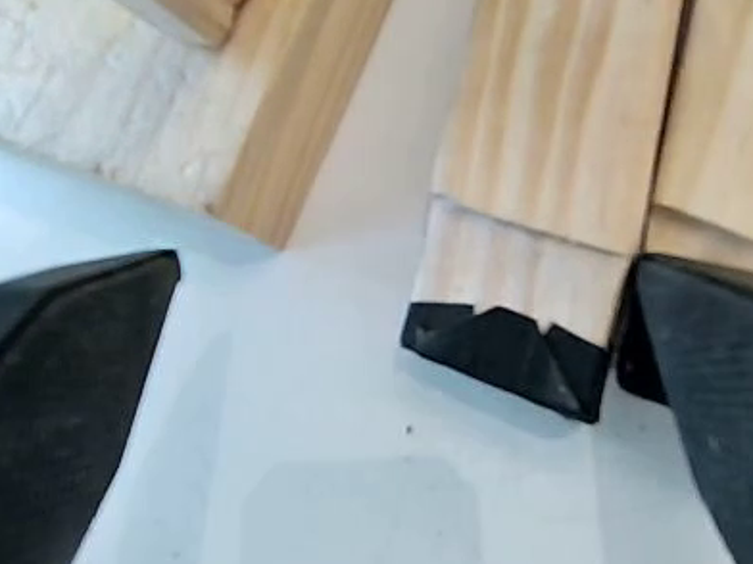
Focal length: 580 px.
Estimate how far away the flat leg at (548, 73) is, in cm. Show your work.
Physical size ≈ 3.6 cm
Endpoints: (466, 58), (665, 95)
Size in the image = √((665 − 466)² + (95 − 58)²) = 202 px
Distance = focal length × physical size / size in the image = 580 × 3.6 / 202 = 10.3 cm
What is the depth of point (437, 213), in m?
0.111
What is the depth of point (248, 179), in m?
0.114
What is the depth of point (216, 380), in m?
0.127
